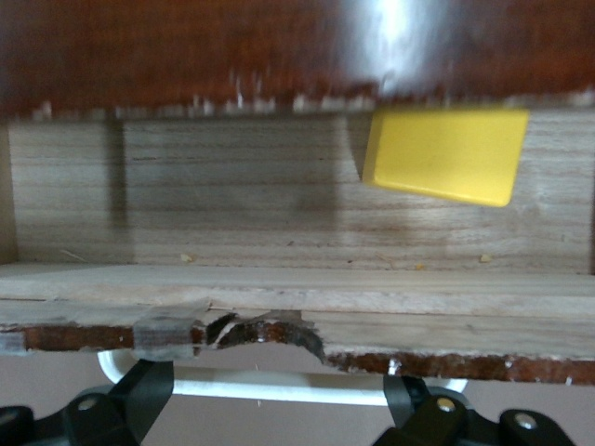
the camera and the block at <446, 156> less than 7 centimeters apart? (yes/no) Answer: No.
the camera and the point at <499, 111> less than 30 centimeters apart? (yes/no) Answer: Yes.
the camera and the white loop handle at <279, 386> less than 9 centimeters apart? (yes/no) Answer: No.
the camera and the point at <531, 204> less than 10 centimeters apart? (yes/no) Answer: No.
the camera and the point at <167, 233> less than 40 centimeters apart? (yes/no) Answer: Yes.
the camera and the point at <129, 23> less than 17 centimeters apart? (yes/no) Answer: Yes.
